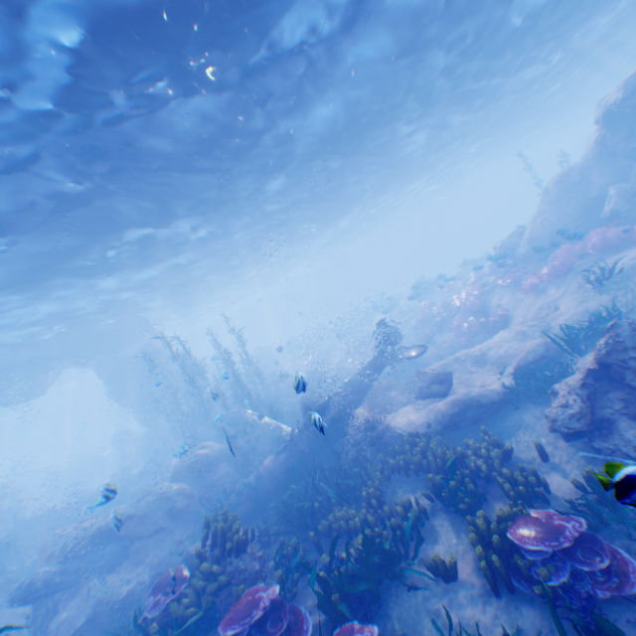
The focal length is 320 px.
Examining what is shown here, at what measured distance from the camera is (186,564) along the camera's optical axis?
8406 millimetres

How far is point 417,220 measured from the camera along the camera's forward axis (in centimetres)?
7138

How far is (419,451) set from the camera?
30.0 ft

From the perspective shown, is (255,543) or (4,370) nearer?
(255,543)

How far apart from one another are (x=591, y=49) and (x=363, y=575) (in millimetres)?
32673

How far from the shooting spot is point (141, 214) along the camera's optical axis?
14266mm

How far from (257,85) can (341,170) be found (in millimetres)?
11206

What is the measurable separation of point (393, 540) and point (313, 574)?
6.17 feet

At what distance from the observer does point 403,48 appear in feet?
39.1

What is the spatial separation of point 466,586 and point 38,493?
147 feet

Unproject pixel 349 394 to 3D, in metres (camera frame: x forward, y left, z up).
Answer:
(13.66, -1.34, -3.26)

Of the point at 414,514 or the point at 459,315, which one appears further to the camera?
the point at 459,315

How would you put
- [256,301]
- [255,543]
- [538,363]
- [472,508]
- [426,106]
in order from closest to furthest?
1. [472,508]
2. [255,543]
3. [538,363]
4. [426,106]
5. [256,301]

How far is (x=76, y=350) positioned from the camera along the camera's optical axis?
26.6m

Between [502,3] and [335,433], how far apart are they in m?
17.9

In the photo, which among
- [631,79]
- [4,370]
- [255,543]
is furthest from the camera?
[4,370]

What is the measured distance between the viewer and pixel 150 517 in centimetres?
1198

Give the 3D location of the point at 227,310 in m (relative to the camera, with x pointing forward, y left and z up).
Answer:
(63.03, 18.02, 1.48)

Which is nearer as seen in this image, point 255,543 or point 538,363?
point 255,543

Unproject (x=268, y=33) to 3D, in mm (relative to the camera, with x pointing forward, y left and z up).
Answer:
(8625, 1334, 7722)

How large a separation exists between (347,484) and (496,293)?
53.8ft

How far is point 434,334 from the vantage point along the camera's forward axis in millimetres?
24156

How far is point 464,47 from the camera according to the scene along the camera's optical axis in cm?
1381
